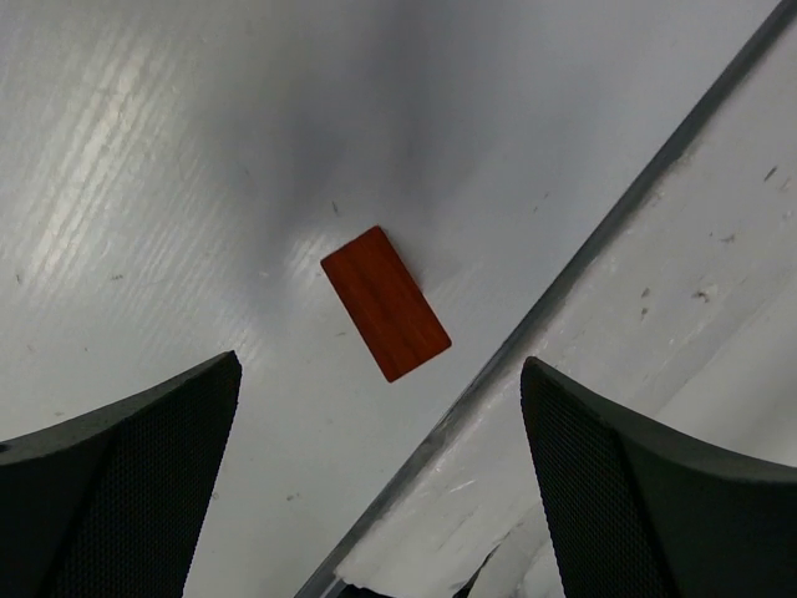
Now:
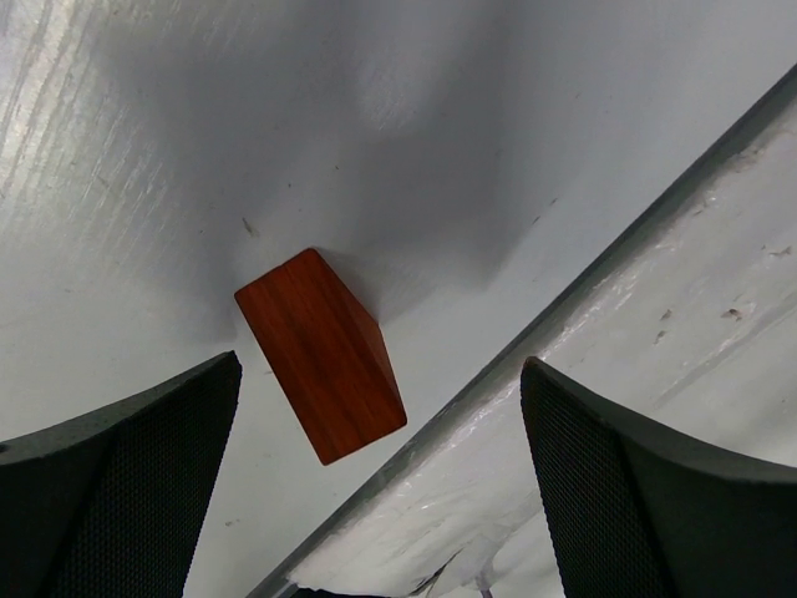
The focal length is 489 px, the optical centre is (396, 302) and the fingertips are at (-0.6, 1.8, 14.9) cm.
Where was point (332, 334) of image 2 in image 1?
[394, 283]
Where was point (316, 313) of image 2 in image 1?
[382, 270]
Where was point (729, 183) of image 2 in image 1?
[673, 182]
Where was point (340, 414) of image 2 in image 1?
[401, 342]
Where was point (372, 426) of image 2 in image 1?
[426, 348]
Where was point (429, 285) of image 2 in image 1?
[459, 260]
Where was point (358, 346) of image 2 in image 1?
[413, 292]
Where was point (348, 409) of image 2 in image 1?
[406, 338]
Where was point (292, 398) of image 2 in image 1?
[364, 333]
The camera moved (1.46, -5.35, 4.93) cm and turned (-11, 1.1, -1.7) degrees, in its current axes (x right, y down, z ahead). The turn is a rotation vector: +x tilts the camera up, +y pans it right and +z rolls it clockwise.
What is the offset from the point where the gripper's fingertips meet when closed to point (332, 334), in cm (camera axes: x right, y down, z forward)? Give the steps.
Match in image 1: (394, 283)
Lens distortion: small
With the camera's turn undone = (394, 283) rotated by (11, -1.1, 1.7) degrees = (386, 187)
Parallax in y = 187 - 334 = -147 px
Pixels from centre = 187 - 302 = -115 px
Depth = (focal length × move down - pixels from centre × move ahead) / parallax = (489 × (-5.35) - (-115) × 4.93) / (-147) = (-2616.15 - (-566.95)) / (-147) = -2049.2 / (-147) = 13.9 cm
Right of the camera = (x - centre x) × depth / focal length = (332 - 396) × 13.9 / 489 = -1.8 cm
Down from the camera = (y - centre y) × depth / focal length = (334 - 302) × 13.9 / 489 = 0.9 cm
Offset = (right, down, depth) - fingertips = (-1.8, 0.9, 13.9) - (-0.6, 1.8, 14.9) = (-1.2, -0.9, -1.0) cm
Between the fingers? maybe
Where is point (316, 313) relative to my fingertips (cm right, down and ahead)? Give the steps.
Match in image 1: (382, 270)
Lens distortion: small
With the camera's turn undone = (382, 270) rotated by (11, -1.1, 1.7) degrees = (374, 173)
Parallax in y = 173 - 313 = -140 px
Pixels from centre = 173 - 302 = -129 px
Depth = (focal length × move down - pixels from centre × move ahead) / parallax = (489 × (-5.35) - (-129) × 4.93) / (-140) = (-2616.15 - (-635.97)) / (-140) = -1980.18 / (-140) = 14.1 cm
Right of the camera = (x - centre x) × depth / focal length = (316 - 396) × 14.1 / 489 = -2.3 cm
Down from the camera = (y - centre y) × depth / focal length = (313 - 302) × 14.1 / 489 = 0.3 cm
Offset = (right, down, depth) - fingertips = (-2.3, 0.3, 14.1) - (-0.6, 1.8, 14.9) = (-1.7, -1.5, -0.8) cm
Between the fingers? maybe
